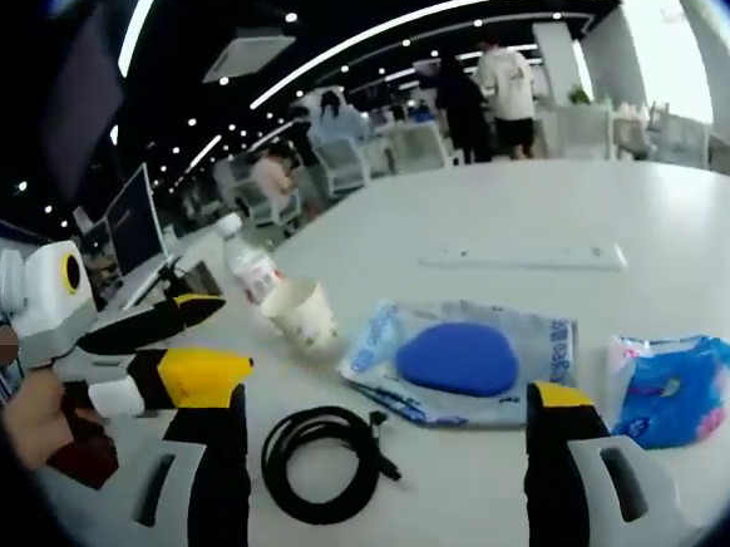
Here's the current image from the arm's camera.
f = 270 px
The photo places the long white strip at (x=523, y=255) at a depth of 12.2 inches.
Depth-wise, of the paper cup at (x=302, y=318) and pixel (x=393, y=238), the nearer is the paper cup at (x=302, y=318).
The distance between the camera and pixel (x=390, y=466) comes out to 5.9 inches.
